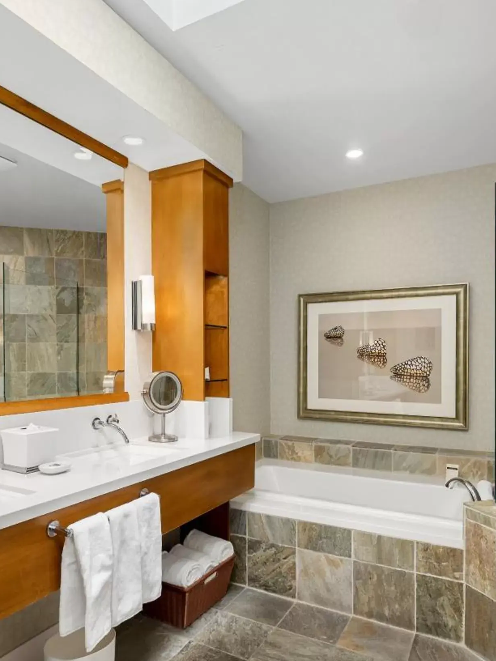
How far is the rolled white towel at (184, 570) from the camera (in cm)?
250.3
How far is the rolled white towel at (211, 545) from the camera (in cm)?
277.0
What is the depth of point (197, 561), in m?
2.662
